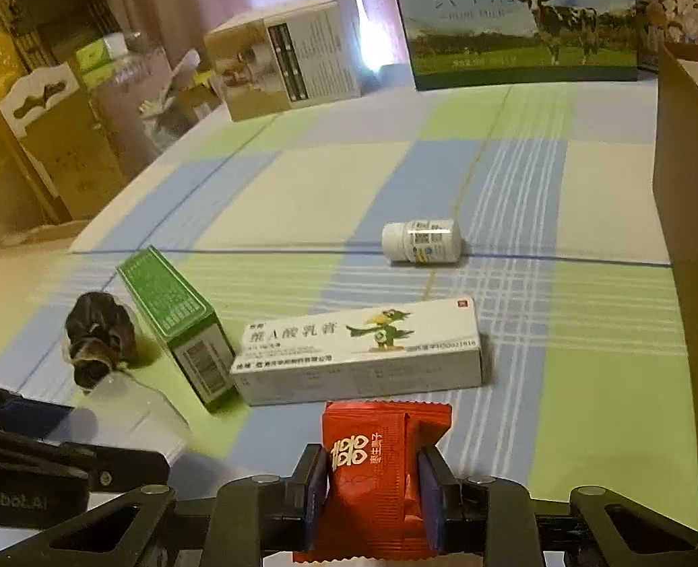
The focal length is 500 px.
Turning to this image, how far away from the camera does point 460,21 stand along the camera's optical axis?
0.512 meters

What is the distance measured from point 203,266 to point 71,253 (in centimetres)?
21.4

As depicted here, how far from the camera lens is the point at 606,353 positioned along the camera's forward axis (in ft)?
0.764

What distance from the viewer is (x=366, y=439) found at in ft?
0.437

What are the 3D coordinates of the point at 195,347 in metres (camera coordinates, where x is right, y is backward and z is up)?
(-0.078, -0.248, -0.031)

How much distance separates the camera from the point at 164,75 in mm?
1340

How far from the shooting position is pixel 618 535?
6.5 centimetres

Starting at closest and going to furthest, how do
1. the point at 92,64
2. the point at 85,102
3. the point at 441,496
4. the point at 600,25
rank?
the point at 441,496 < the point at 600,25 < the point at 85,102 < the point at 92,64

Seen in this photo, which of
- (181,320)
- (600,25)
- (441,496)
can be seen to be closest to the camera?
(441,496)

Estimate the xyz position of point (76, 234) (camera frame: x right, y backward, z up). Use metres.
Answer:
(-0.764, -1.273, 0.156)

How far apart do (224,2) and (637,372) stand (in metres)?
1.768

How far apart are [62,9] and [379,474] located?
2.104 metres

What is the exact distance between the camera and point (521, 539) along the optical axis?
0.225 ft

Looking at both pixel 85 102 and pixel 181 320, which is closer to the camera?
pixel 181 320

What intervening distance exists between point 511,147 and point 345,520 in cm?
38.3

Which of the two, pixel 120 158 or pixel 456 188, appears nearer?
pixel 456 188

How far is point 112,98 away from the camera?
1.142 metres

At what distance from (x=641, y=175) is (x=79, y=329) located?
43.1 centimetres

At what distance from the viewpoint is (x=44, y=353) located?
0.363 metres

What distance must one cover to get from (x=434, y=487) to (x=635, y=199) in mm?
313

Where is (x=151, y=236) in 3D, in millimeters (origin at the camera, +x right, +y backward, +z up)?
(-191, -464, 49)

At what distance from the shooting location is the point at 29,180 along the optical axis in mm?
1287
